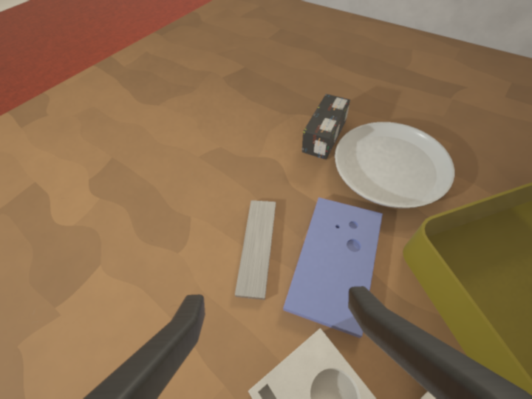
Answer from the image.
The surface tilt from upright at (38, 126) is 90 deg.
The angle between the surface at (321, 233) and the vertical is 90 deg.
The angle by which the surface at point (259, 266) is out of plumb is 90 deg.
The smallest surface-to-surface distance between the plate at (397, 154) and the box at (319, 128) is 8 millimetres.
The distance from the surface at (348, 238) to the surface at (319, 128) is 156 millimetres.
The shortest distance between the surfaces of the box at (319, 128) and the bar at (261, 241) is 100 millimetres.
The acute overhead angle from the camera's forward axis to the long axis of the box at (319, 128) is 31 deg.
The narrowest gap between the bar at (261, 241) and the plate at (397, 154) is 92 millimetres.
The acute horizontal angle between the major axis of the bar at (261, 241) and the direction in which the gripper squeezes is 80 deg.
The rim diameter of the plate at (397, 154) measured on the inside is 147 millimetres.
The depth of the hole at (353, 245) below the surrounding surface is 4 millimetres.
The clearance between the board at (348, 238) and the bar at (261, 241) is 22 millimetres.
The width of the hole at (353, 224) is 11 millimetres.
